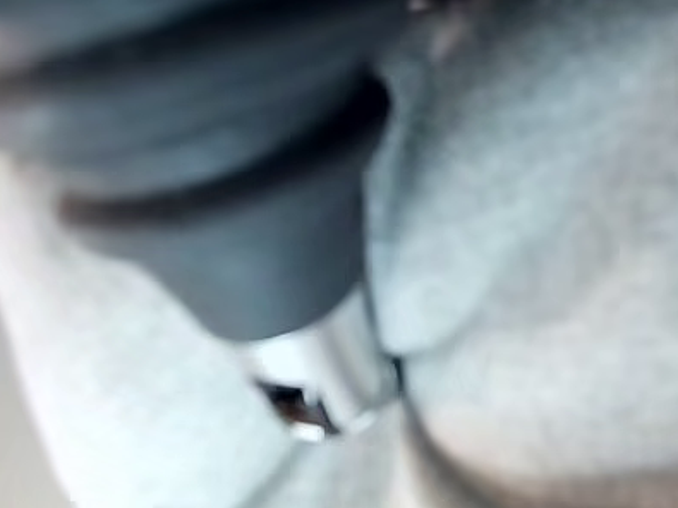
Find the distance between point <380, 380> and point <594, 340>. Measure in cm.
approx. 3.5cm
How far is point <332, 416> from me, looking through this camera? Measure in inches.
approx. 3.4in
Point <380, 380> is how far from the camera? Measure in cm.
approx. 8.6cm
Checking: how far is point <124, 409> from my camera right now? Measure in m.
approx. 0.095m
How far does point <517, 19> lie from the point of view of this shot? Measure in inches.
approx. 2.7in
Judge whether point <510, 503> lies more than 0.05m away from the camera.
yes
